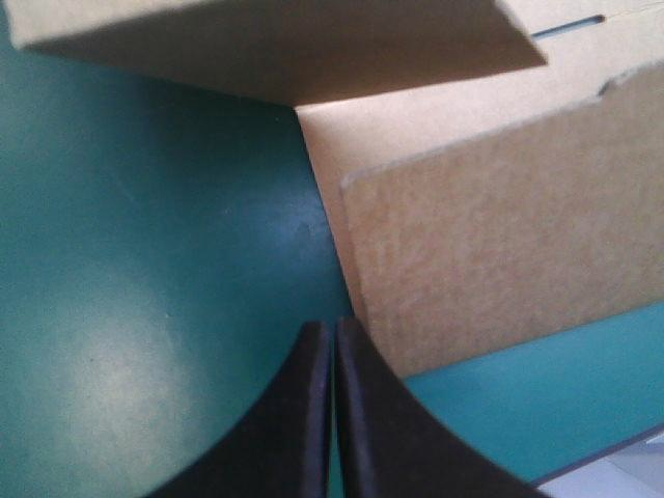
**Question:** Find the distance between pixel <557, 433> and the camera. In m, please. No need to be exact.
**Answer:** approx. 0.18 m

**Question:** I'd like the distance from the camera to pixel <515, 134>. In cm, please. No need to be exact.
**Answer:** approx. 18 cm

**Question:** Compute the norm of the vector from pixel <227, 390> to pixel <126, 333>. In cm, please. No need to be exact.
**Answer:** approx. 4 cm

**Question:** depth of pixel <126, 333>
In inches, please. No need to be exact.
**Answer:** approx. 7 in

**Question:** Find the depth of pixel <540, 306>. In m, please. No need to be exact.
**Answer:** approx. 0.18 m

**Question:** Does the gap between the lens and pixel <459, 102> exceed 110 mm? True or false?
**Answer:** true

